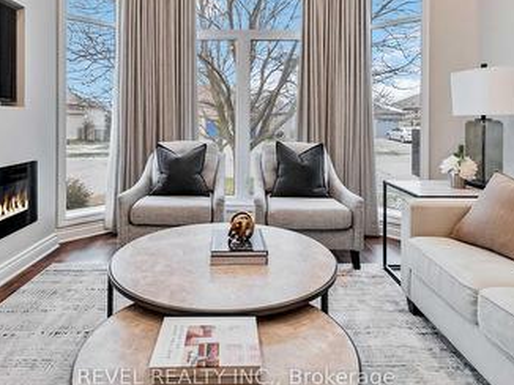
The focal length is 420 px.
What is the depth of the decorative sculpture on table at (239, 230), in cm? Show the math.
Edges: (242, 211), (236, 249)
Physical size ~ 19.0 cm
Size in pixels = sqrt((242 - 236)**2 + (249 - 211)**2) = 38 px
Distance from the camera = focal length * physical size / size in pixels = 420 * 19.0 / 38 = 210.0 cm
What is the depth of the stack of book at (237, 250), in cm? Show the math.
Edges: (210, 248), (267, 248)
Physical size ~ 25.9 cm
Size in pixels = 267 - 210 = 57 px
Distance from the camera = focal length * physical size / size in pixels = 420 * 25.9 / 57 = 190.8 cm
